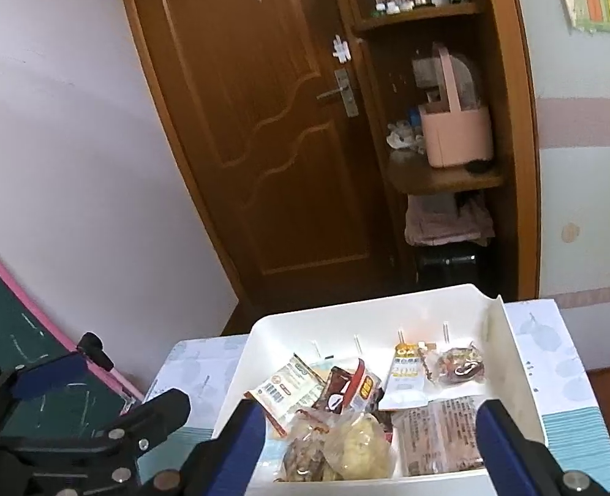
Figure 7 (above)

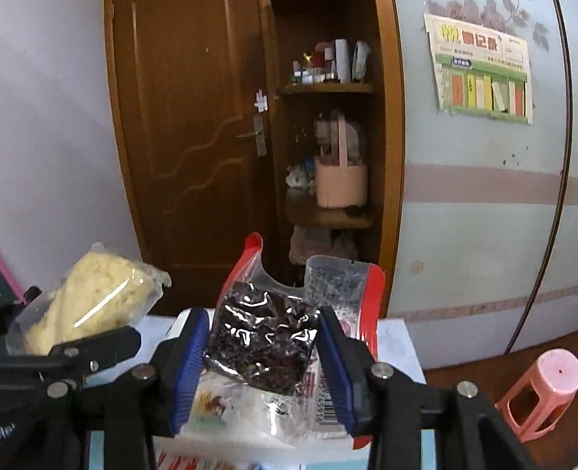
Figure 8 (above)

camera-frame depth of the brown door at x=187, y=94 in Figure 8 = 1.3 m
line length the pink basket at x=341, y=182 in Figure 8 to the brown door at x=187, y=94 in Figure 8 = 0.9 m
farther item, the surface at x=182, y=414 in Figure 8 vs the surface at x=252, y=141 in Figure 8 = the surface at x=252, y=141 in Figure 8
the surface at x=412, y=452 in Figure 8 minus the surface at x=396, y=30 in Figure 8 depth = -0.6 m
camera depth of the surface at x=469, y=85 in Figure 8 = 0.7 m
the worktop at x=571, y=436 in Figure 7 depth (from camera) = 0.3 m
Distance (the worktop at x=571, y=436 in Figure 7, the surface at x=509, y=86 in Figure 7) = 0.6 m
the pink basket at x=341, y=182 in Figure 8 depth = 1.0 m
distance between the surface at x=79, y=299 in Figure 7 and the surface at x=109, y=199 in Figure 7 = 0.4 m
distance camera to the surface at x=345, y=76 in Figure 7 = 1.3 m
